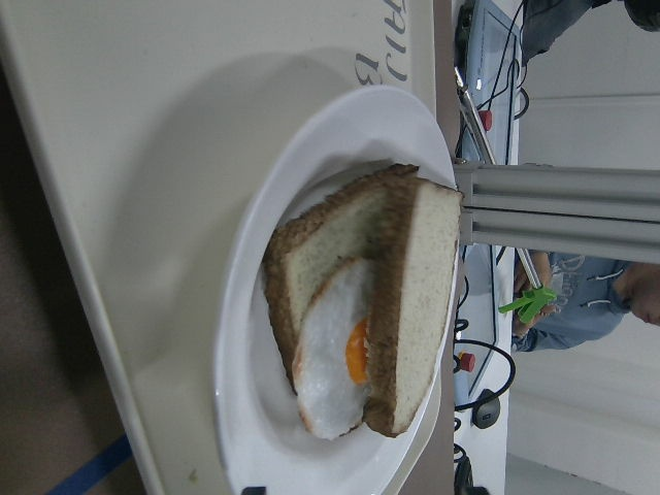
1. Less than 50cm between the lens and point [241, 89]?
Yes
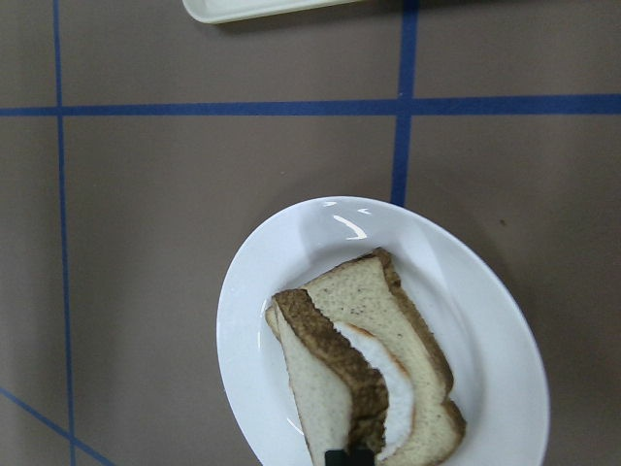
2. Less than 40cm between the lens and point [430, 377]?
Yes
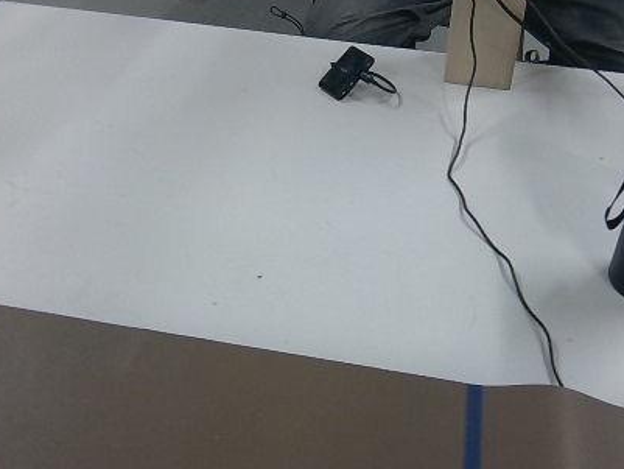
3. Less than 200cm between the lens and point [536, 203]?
Yes
